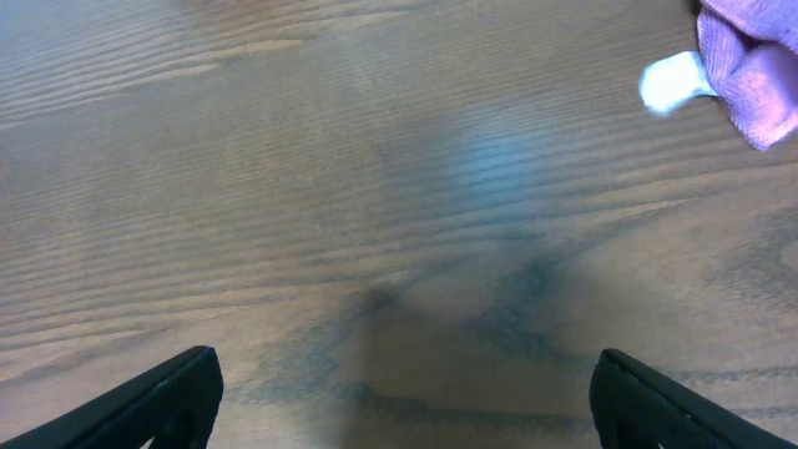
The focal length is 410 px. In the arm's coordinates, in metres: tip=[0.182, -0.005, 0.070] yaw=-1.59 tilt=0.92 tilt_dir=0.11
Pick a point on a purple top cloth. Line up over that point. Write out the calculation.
Purple top cloth: pixel (746, 26)
Spot straight below the gripper: (432, 392)
Offset right in the image ≈ 0.169 m
Offset up in the image ≈ 0.173 m
Image right, in the arm's axes = (cos(yaw), sin(yaw)) = (cos(-1.59), sin(-1.59)) = (-0.019, -1.000)
Image up, in the arm's axes = (-sin(yaw), cos(yaw)) = (1.000, -0.019)
Move = offset right × image right + offset up × image up = 0.169 × (-0.019, -1.000) + 0.173 × (1.000, -0.019) = (0.170, -0.172) m
Target = tip + move = (0.182, -0.005) + (0.170, -0.172) = (0.352, -0.177) m
Distance to move = √(0.170² + (-0.172)²) = 0.242 m
Lined up to begin with (within 0.02 m)? 0.242 ≥ 0.02, so no
